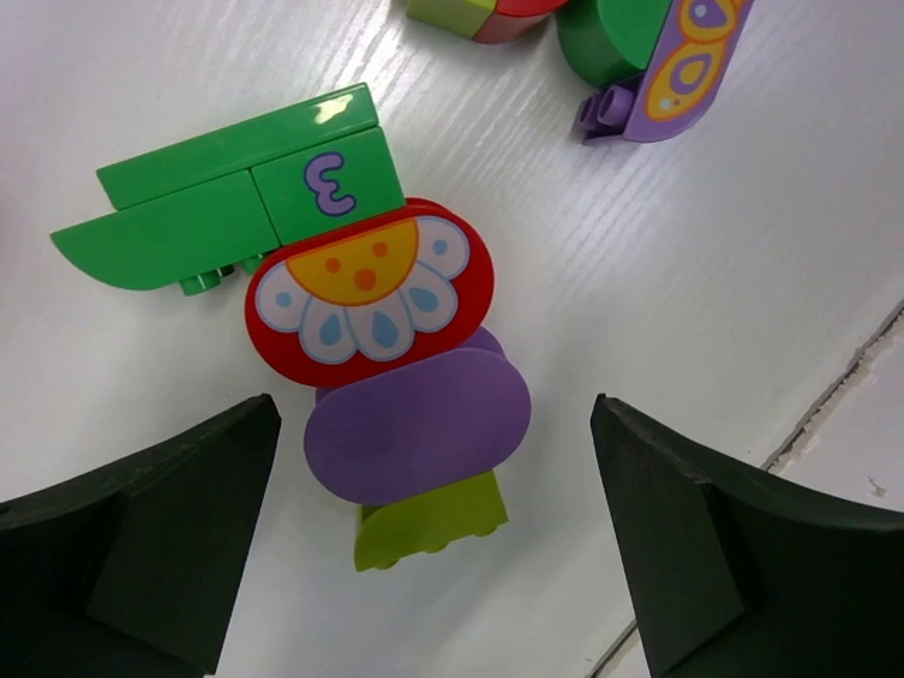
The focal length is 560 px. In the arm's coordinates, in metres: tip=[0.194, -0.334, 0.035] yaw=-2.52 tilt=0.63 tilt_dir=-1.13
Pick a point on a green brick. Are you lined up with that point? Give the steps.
Green brick: pixel (223, 151)
Going straight down, the gripper lands at: (432, 408)
Error right in the picture ≈ -0.045 m
Error up in the picture ≈ 0.066 m
Picture right, in the arm's axes = (cos(yaw), sin(yaw)) = (cos(-2.52), sin(-2.52)) = (-0.813, -0.582)
Picture up, in the arm's axes = (-sin(yaw), cos(yaw)) = (0.582, -0.813)
Move = error right × picture right + error up × picture up = -0.045 × (-0.813, -0.582) + 0.066 × (0.582, -0.813) = (0.075, -0.027) m
New position = tip + move = (0.194, -0.334) + (0.075, -0.027) = (0.269, -0.361) m
Distance to move = √(0.075² + (-0.027)²) = 0.080 m
Lined up (within 0.02 m)? 0.080 ≥ 0.02, so no
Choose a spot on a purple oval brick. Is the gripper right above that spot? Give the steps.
Purple oval brick: pixel (406, 431)
Going straight down, the gripper lands at: (432, 408)
Error right in the picture ≈ -0.007 m
Error up in the picture ≈ -0.006 m
Picture right, in the arm's axes = (cos(yaw), sin(yaw)) = (cos(-2.52), sin(-2.52)) = (-0.813, -0.582)
Picture up, in the arm's axes = (-sin(yaw), cos(yaw)) = (0.582, -0.813)
Move = error right × picture right + error up × picture up = -0.007 × (-0.813, -0.582) + (-0.006) × (0.582, -0.813) = (0.002, 0.009) m
New position = tip + move = (0.194, -0.334) + (0.002, 0.009) = (0.196, -0.325) m
Distance to move = √(0.002² + 0.009²) = 0.009 m
Lined up (within 0.02 m)? 0.009 < 0.02, so yes
